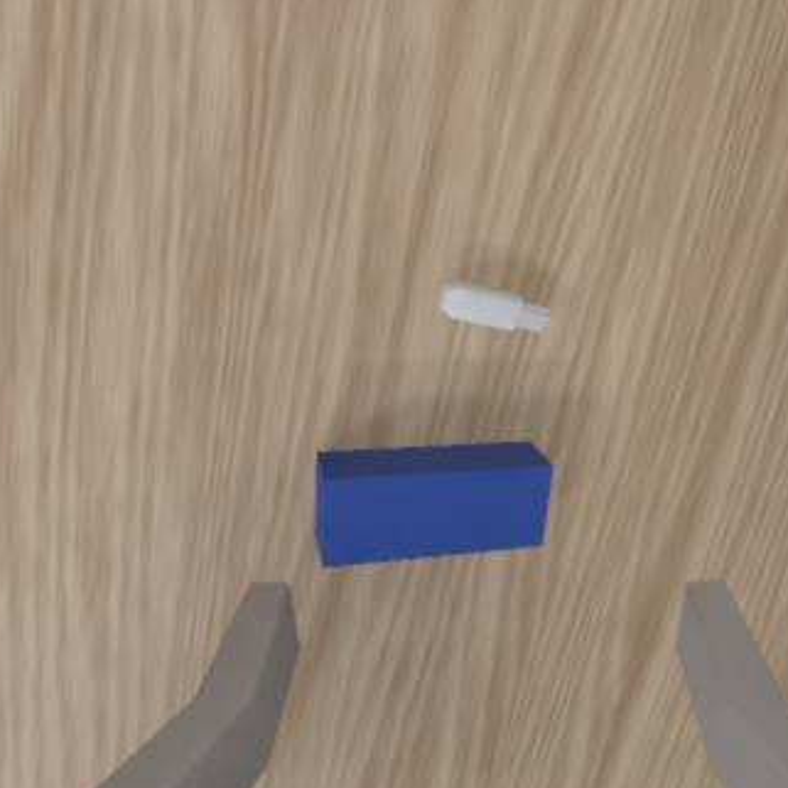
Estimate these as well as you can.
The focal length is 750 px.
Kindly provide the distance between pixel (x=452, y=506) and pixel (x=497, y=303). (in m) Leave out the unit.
0.095
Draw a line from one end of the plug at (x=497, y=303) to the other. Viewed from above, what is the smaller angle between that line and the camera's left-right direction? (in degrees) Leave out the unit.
15
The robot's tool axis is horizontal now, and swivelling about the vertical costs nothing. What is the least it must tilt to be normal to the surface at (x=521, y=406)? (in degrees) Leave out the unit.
90
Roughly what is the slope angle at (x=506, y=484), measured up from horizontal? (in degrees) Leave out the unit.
0
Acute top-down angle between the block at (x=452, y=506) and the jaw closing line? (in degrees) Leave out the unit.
6
